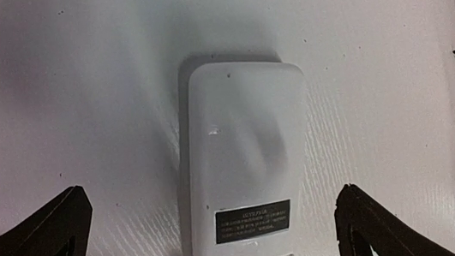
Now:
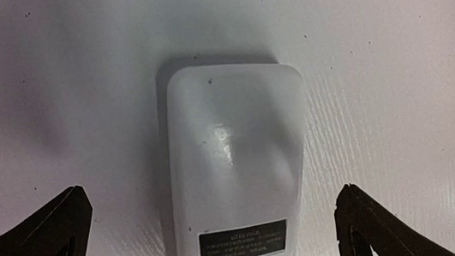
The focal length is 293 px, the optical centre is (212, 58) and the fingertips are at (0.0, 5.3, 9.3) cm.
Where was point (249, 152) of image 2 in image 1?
[259, 139]
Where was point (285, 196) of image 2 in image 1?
[289, 178]
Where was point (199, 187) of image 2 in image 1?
[216, 169]
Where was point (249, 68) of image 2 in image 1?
[259, 66]
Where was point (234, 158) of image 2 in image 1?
[247, 144]
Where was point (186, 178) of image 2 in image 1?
[205, 160]
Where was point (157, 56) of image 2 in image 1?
[179, 54]
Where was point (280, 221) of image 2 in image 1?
[285, 201]
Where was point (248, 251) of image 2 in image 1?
[257, 229]
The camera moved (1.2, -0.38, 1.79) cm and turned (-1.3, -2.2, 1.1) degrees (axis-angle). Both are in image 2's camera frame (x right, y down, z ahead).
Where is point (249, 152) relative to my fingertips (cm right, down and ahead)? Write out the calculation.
In image 1: (259, 139)
Lens distortion: small
Corrected for the turn = (259, 139) rotated by (1.3, 2.2, -1.1) degrees = (272, 131)
Parallax in x = 272 - 249 = 23 px
Pixels from centre = 272 - 212 = 60 px
Depth = (focal length * move right - pixels from centre * move ahead) / parallax = (293 * 1.2 - 60 * 1.79) / 23 = (351.6 - 107.4) / 23 = 244.2 / 23 = 10.6 cm
Right of the camera ~ 1.4 cm
Down from the camera ~ 3.6 cm
Offset = (right, down, depth) - fingertips = (1.4, 3.6, 10.6) - (0.0, 5.3, 9.3) = (1.4, -1.7, 1.3) cm
Is that point where the fingertips would close? no
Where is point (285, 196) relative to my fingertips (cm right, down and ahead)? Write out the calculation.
In image 1: (289, 178)
Lens distortion: too large to triangulate
Depth ~ 10.8 cm
Right of the camera ~ 3.0 cm
Down from the camera ~ 5.7 cm
Offset = (right, down, depth) - fingertips = (3.0, 5.7, 10.8) - (0.0, 5.3, 9.3) = (3.0, 0.4, 1.5) cm
Is that point where the fingertips would close? maybe
